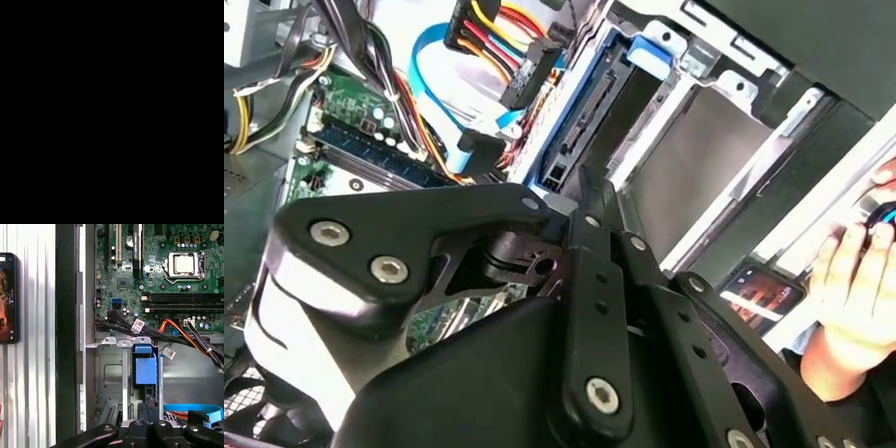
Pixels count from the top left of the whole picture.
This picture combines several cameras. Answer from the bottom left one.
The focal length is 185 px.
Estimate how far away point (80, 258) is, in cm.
17.7
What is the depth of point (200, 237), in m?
0.327
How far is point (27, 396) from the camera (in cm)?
34.6
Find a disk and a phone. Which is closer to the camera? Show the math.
Disk: pixel (148, 393), depth ≈ 19.4 cm
Phone: pixel (1, 298), depth ≈ 33.1 cm
Compare the depths: 19.4 < 33.1
Closer to the camera: disk
